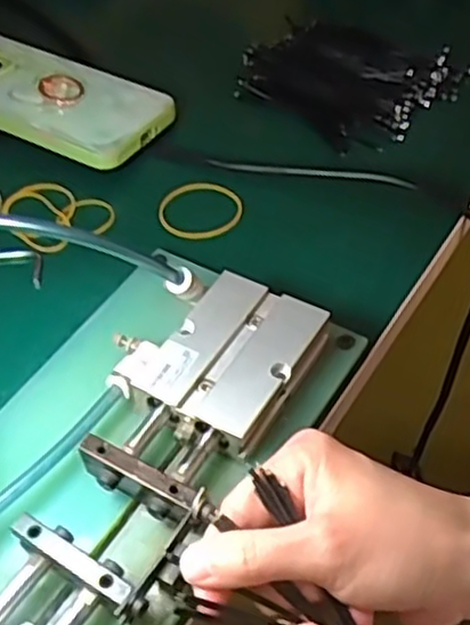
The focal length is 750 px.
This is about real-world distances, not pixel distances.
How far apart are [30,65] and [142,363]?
0.26 meters

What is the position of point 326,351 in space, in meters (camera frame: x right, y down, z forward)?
(0.041, 0.018, 0.339)

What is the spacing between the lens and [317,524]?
249mm

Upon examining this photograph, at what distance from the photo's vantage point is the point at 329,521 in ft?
0.82

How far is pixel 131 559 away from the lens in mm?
277

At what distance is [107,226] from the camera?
0.42 meters

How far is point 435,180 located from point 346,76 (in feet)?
0.35

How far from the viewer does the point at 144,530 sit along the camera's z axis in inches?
11.23

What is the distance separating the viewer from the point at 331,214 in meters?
0.41

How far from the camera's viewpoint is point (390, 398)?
3.610ft

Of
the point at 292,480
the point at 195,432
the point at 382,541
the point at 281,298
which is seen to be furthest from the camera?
the point at 281,298

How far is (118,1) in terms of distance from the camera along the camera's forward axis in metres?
0.68

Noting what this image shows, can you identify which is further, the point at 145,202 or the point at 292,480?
the point at 145,202

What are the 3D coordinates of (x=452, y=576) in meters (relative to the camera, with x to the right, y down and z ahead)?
(0.074, 0.090, 0.250)

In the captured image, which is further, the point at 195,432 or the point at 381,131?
the point at 381,131

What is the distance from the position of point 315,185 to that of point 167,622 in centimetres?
24.9

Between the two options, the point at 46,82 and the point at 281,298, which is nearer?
the point at 281,298

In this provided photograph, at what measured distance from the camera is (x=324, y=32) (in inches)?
20.02

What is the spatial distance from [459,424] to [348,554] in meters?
1.03

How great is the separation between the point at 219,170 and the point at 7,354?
159 mm

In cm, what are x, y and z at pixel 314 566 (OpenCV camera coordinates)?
(2.6, 8.4, 24.4)

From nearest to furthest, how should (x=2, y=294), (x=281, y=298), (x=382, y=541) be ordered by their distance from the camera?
1. (x=382, y=541)
2. (x=281, y=298)
3. (x=2, y=294)

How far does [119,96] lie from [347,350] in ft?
0.75
